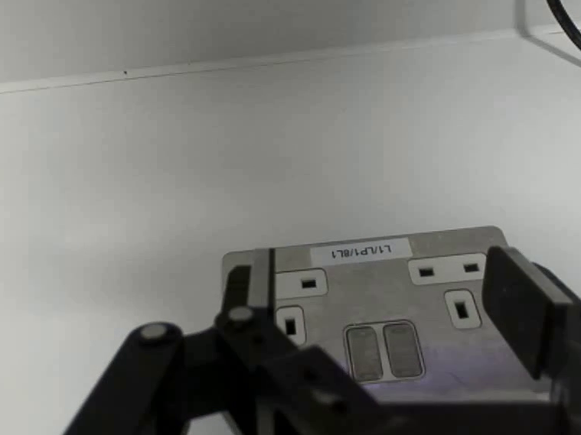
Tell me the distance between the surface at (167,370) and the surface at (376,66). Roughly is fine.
30 cm
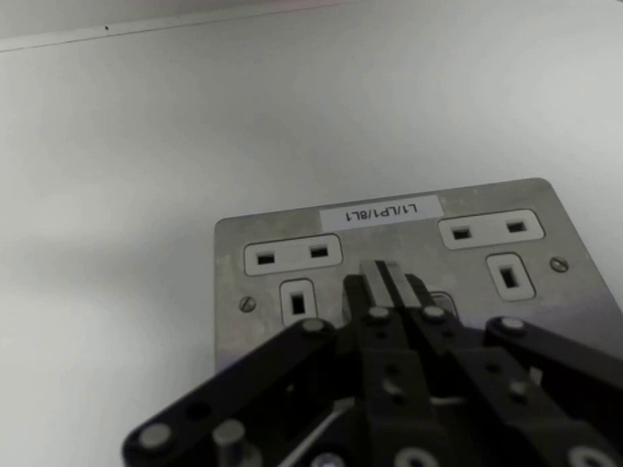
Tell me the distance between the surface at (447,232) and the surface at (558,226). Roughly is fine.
4 cm
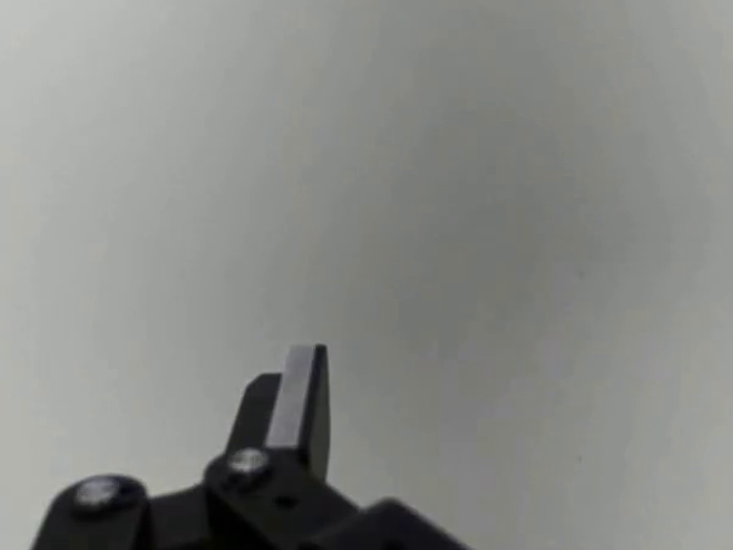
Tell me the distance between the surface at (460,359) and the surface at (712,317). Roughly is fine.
14 cm
